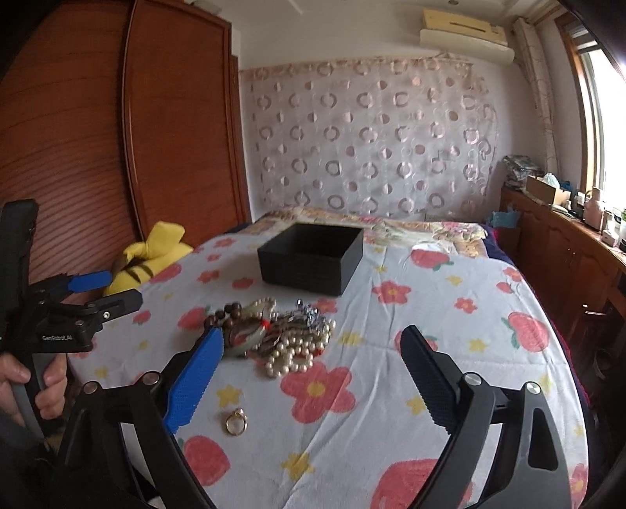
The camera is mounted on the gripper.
how far away is pixel (432,234) from the camera in this shot
Answer in mm. Reply in plain English.
It's 1195 mm away.
how far away is pixel (279,288) from the camera in this shot
Answer in mm. Reply in plain English.
It's 350 mm away.
how far away is pixel (420,134) from the camera in this shot
Answer in mm. Reply in plain English.
It's 1665 mm away.
